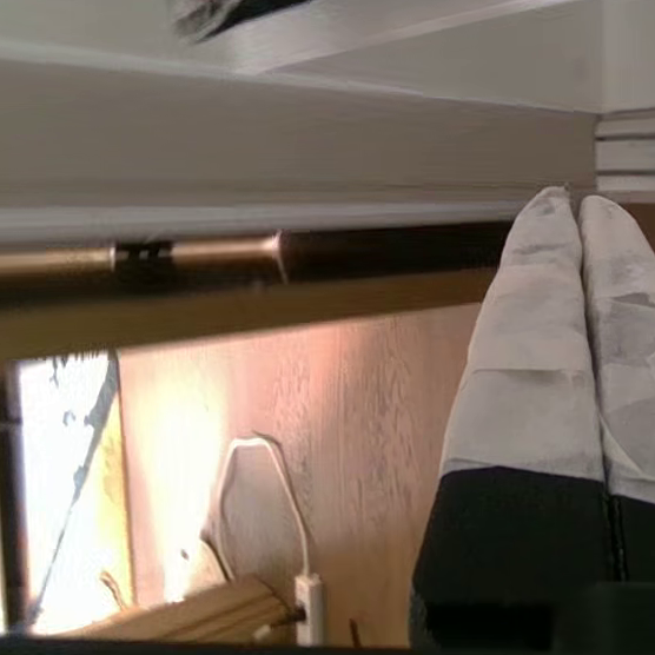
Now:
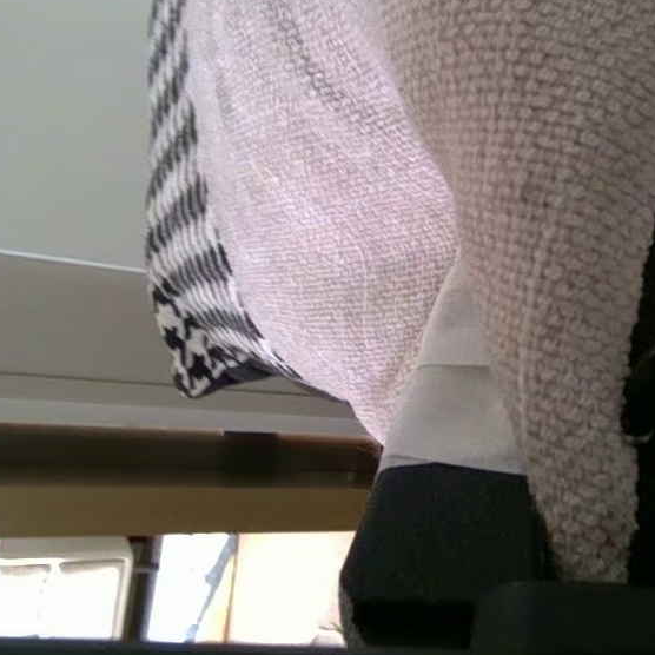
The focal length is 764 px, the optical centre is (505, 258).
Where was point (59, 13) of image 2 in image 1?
out of view
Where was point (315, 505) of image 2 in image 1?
[289, 309]
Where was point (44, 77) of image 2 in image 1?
out of view
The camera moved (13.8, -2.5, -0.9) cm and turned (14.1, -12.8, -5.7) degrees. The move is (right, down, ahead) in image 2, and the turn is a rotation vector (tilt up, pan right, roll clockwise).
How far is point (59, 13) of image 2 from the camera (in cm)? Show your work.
In image 1: out of view, so can't triangulate
Depth ≈ 57.7 cm
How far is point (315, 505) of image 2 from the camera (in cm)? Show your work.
In image 1: (289, 309)
Lens distortion: small
Without the rotation = (289, 309) rotated by (-14.1, 12.8, 5.7) degrees = (447, 486)
Disparity in x = 447 - 315 = 132 px
Pixels from centre = 447 - 505 = -58 px
Depth = (focal length · move right - pixels from centre · move ahead) / disparity = (764 · 13.8 - (-58) · (-0.9)) / 132 = (10543.2 - 52.2) / 132 = 10491 / 132 = 79.5 cm
